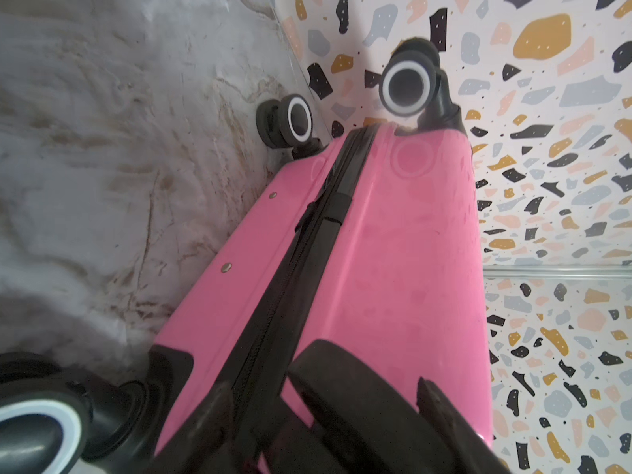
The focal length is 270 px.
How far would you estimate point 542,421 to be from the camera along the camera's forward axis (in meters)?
0.614

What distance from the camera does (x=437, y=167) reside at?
8.44 inches

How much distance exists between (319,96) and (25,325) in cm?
45.9

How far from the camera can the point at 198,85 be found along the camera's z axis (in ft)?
0.852

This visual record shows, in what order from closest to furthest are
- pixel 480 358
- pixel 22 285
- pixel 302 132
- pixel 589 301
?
pixel 480 358 < pixel 22 285 < pixel 302 132 < pixel 589 301

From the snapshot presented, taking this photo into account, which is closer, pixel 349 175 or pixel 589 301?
pixel 349 175

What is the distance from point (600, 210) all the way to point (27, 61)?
0.834 m

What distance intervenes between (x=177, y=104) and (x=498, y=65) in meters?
0.419

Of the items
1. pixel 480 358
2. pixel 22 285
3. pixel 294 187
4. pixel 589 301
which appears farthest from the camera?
pixel 589 301

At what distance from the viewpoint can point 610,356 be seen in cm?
61.5

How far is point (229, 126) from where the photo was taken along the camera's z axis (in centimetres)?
29.2

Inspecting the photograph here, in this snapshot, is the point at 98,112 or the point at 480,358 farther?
the point at 98,112

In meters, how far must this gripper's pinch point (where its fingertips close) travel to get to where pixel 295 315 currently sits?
0.068

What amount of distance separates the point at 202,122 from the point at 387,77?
17.7 cm

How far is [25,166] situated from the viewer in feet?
0.522

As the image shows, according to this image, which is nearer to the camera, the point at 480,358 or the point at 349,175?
the point at 480,358

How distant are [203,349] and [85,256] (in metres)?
0.098

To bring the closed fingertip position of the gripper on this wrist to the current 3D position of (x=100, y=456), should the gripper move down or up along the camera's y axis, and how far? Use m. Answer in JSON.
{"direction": "down", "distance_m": 0.049}

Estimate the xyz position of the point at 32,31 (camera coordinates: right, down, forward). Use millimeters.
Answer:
(-163, -112, 165)

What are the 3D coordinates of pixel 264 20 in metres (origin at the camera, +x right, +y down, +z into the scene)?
(-0.065, -0.258, 0.350)

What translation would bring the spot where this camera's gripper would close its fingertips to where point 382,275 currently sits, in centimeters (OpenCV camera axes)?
(3.7, -3.2, 6.5)

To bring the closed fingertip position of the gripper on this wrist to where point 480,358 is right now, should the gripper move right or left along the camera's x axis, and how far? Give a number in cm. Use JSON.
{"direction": "right", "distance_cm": 7.5}

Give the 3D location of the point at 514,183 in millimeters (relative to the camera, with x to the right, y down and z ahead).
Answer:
(403, -101, 527)

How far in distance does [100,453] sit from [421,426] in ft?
0.519

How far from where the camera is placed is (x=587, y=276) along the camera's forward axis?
0.681 m

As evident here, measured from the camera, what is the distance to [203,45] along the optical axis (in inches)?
10.51

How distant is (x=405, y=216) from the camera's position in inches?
7.45
